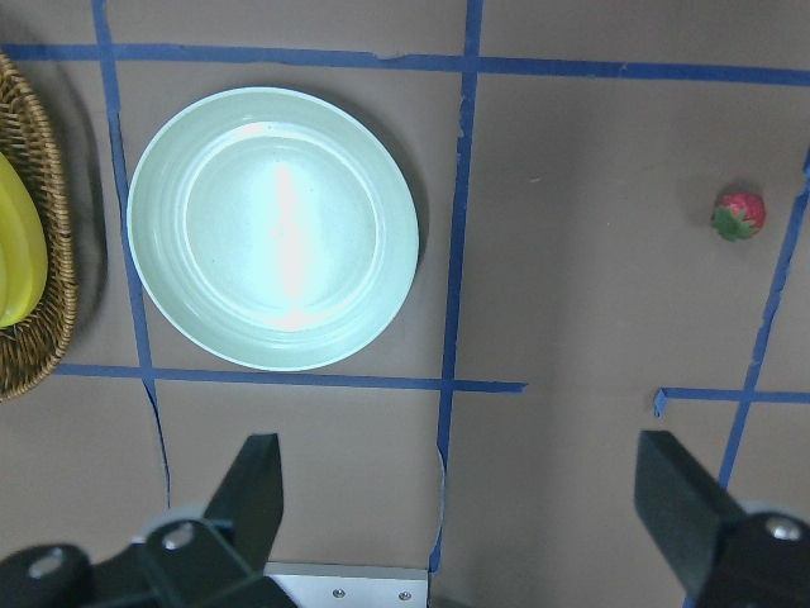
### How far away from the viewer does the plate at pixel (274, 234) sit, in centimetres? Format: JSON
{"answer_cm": 42.0}

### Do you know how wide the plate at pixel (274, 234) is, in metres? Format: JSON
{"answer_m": 0.196}

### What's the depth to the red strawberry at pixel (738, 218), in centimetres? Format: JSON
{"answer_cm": 39.0}

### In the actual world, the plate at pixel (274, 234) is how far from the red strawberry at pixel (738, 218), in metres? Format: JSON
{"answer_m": 0.315}

